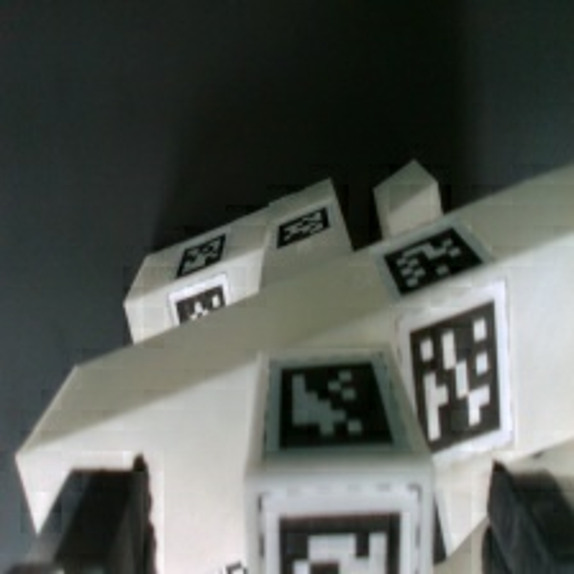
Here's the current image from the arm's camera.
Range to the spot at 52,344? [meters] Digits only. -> 0.204
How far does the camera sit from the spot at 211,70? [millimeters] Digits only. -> 181
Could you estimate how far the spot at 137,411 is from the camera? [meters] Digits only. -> 0.105
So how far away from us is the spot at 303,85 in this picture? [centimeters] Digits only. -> 18.3
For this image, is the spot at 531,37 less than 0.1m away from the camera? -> no
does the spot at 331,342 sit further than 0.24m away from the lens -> no
